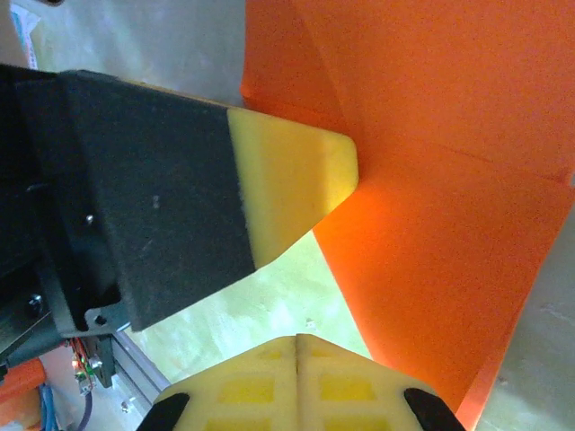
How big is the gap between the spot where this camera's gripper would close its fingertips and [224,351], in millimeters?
101

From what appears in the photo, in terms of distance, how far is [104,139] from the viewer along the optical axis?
6.9cm

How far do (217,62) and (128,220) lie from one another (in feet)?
0.268

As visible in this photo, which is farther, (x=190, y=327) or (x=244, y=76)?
(x=190, y=327)

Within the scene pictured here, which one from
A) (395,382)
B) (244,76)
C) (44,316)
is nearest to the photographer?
(395,382)

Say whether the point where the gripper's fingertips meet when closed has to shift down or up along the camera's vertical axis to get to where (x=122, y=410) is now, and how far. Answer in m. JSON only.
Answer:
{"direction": "down", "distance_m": 0.147}

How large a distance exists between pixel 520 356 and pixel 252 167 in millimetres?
78

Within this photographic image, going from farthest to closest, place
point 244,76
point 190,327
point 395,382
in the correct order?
point 190,327, point 244,76, point 395,382

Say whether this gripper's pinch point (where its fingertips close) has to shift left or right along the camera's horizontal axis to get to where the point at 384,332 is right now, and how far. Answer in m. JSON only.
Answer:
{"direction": "right", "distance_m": 0.028}

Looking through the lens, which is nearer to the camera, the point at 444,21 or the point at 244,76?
the point at 444,21

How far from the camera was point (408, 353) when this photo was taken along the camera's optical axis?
105 mm

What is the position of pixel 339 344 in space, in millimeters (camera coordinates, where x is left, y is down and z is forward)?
(-17, 45, 123)

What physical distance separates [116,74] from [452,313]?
0.194m

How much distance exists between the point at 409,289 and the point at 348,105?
5.5 centimetres

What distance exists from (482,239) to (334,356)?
4.4 cm

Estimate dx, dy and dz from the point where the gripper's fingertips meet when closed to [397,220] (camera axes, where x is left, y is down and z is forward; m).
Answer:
(-0.028, -0.035, 0.004)

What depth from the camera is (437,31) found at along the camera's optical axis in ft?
0.257

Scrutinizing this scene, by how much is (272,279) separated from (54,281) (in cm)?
7.6

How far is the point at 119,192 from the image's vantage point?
72mm

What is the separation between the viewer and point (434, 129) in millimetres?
84

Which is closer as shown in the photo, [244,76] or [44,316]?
[44,316]

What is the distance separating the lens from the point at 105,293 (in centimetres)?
9.0

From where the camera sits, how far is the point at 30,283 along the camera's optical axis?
0.282 ft

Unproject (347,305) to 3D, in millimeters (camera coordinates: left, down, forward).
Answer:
(-19, 30, 117)

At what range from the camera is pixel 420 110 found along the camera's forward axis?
0.279 feet

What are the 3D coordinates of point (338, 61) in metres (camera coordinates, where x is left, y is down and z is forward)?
(-0.013, -0.043, 0.097)

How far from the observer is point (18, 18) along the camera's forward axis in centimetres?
26.3
